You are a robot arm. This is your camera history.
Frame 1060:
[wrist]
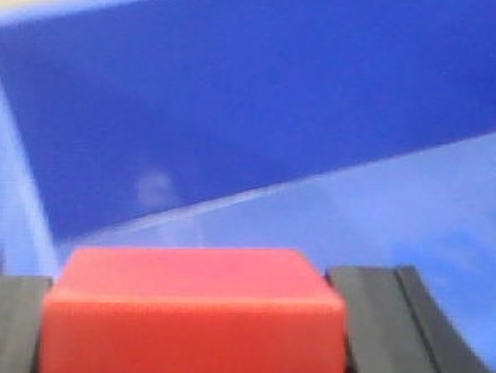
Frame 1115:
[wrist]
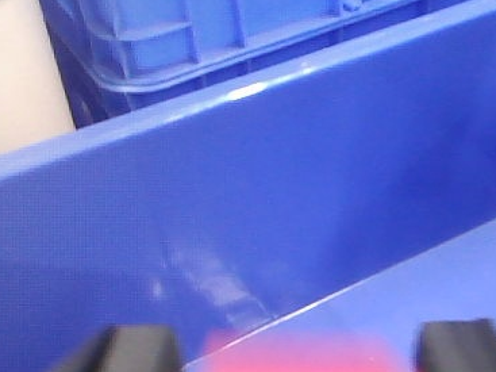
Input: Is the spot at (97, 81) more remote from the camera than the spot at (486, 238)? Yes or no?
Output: no
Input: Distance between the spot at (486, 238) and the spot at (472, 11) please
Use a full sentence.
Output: Going straight from the spot at (486, 238) to the spot at (472, 11) covers 168 mm.
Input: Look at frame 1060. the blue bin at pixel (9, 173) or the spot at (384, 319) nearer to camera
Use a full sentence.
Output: Out of the blue bin at pixel (9, 173) and the spot at (384, 319), closest to the camera is the spot at (384, 319).
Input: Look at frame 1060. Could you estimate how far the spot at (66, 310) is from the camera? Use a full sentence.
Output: Along the camera's viewing axis, the spot at (66, 310) is 90 mm out.
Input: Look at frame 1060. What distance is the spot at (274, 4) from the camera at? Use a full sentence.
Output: The distance from the camera to the spot at (274, 4) is 550 mm.
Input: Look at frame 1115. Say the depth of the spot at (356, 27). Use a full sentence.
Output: The camera's distance to the spot at (356, 27) comes out to 433 mm.
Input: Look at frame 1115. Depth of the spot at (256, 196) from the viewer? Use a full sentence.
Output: The camera sees the spot at (256, 196) at a depth of 383 mm.
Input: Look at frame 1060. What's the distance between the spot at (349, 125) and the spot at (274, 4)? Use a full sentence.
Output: The segment joining the spot at (349, 125) and the spot at (274, 4) has a length of 118 mm.
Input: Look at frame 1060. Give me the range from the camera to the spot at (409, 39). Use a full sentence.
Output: Along the camera's viewing axis, the spot at (409, 39) is 605 mm out.
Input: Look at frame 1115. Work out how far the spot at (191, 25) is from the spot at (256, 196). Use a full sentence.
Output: The Euclidean distance from the spot at (191, 25) to the spot at (256, 196) measures 104 mm.
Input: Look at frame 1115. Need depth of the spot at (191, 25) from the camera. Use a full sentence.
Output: The estimated depth of the spot at (191, 25) from the camera is 383 mm.
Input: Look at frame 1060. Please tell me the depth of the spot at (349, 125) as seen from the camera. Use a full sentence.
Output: The spot at (349, 125) has a depth from the camera of 619 mm.
